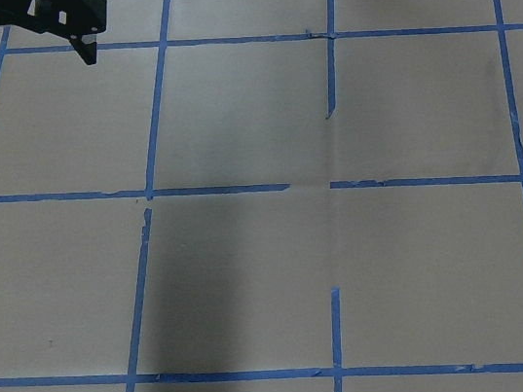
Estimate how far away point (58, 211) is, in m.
0.893
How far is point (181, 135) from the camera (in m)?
0.928
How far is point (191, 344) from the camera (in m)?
0.804
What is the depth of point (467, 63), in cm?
94.7
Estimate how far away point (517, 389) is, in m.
0.768
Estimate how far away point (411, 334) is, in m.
0.798
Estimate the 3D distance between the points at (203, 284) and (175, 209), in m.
0.110
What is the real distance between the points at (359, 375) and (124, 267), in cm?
32.2
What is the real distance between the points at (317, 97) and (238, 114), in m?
0.113
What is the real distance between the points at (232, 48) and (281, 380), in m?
0.480
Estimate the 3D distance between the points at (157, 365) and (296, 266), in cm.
20.2
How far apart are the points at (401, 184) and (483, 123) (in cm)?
14.4
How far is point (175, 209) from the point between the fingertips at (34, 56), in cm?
36.5
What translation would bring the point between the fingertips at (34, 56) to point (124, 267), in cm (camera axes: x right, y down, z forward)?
-1.8, 20.1, 31.2
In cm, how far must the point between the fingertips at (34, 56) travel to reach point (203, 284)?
37.8
